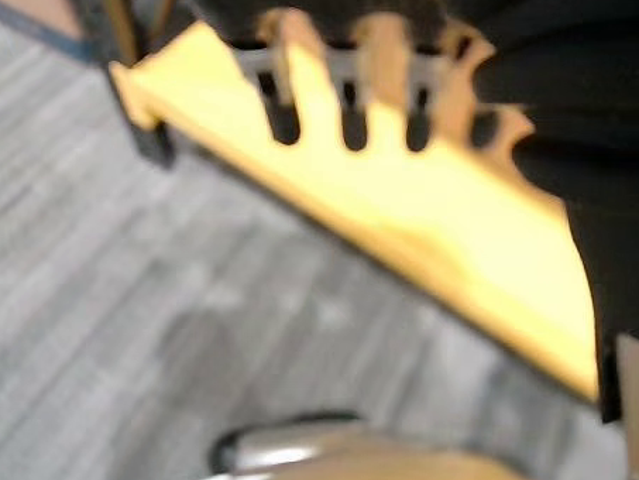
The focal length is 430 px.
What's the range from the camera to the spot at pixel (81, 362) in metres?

That's 0.541 meters.

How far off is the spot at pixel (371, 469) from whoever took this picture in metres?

Looks like 0.163 meters.

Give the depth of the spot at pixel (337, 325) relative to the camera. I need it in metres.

Close to 0.582 meters.

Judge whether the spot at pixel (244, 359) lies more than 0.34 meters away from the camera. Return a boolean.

True

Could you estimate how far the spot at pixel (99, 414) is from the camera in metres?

Its depth is about 0.524 meters.

